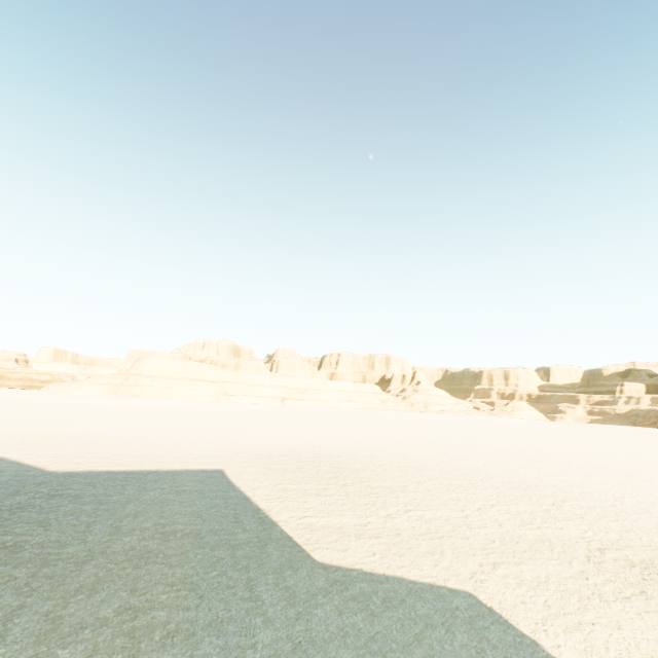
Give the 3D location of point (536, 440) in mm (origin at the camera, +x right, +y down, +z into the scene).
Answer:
(23849, 12842, 37875)

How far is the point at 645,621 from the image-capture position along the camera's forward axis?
602cm

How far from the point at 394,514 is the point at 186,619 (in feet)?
23.5

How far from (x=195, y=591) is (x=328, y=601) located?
8.08ft

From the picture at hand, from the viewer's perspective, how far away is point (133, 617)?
5324mm

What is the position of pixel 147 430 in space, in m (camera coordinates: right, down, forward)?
(-14.88, 8.31, 26.98)

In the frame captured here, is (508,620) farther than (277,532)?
No

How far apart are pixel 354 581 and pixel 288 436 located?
73.6 ft

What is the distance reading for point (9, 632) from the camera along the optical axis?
485 cm

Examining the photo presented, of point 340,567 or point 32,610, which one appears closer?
point 32,610

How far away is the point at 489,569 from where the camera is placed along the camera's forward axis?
24.9 ft

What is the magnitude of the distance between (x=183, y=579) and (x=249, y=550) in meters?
1.67

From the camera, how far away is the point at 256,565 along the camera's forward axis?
7113 millimetres

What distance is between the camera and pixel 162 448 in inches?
770

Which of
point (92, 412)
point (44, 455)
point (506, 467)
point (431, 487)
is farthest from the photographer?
point (92, 412)

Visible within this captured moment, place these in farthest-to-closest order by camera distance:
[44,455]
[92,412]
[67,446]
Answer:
[92,412]
[67,446]
[44,455]

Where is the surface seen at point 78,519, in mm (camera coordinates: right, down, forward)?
(-6783, 5167, 8914)

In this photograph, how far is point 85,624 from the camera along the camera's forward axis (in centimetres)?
511

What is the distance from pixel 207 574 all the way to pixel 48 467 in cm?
1195

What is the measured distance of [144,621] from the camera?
5246 mm

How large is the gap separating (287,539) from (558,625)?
5793mm

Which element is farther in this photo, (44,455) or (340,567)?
(44,455)

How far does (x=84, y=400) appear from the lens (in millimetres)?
54344
